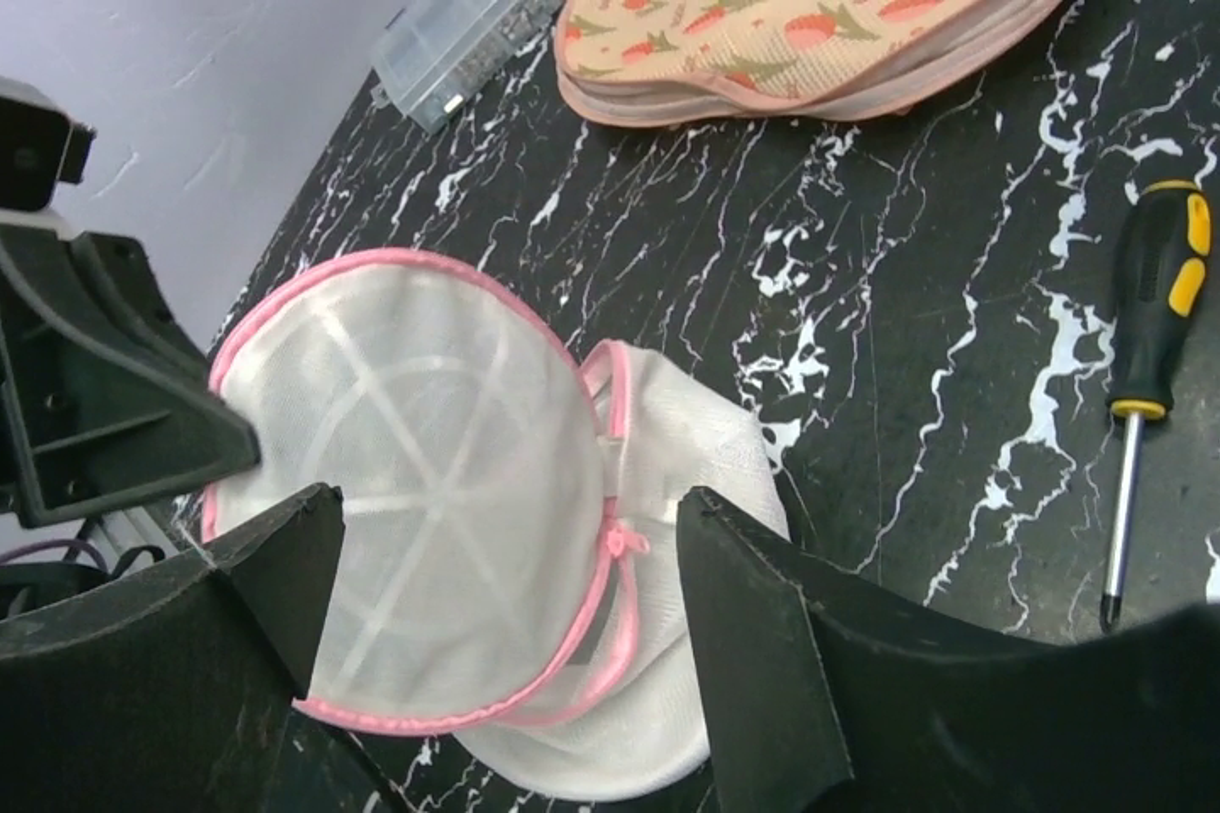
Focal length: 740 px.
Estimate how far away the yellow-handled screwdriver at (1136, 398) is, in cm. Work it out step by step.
Actual size ≈ 15.0 cm
Edge pixels: (1099, 611), (1175, 182)
Size in pixels = √((1175 − 1099)² + (611 − 182)²) = 436 px
Distance from the camera = focal length × actual size / size in pixels = 740 × 15.0 / 436 = 25.5 cm
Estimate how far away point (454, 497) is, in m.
0.237
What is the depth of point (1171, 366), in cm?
24.4
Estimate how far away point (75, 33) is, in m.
0.627
